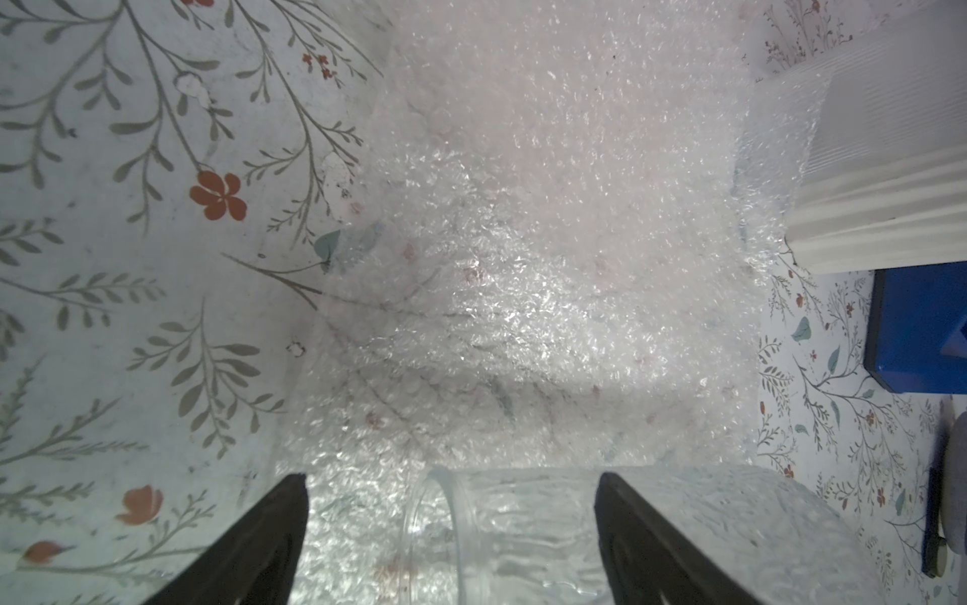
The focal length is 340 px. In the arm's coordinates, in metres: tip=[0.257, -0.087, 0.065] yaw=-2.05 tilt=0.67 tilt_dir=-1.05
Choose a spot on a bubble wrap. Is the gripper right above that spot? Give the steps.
Bubble wrap: pixel (542, 305)
Spot straight below the gripper: (412, 433)
Gap right in the image ~ 0.068 m
Gap up in the image ~ 0.054 m
Image right, in the arm's axes = (cos(yaw), sin(yaw)) = (cos(-2.05), sin(-2.05)) = (-0.461, -0.887)
Image up, in the arm's axes = (-sin(yaw), cos(yaw)) = (0.887, -0.461)
Move = gap right * image right + gap up * image up = 0.068 * (-0.461, -0.887) + 0.054 * (0.887, -0.461) = (0.017, -0.085) m
New position = tip + move = (0.257, -0.087) + (0.017, -0.085) = (0.274, -0.172) m
Length of the move = sqrt(0.017**2 + (-0.085)**2) = 0.087 m
Lined up (within 0.02 m)? 0.087 >= 0.02, so no
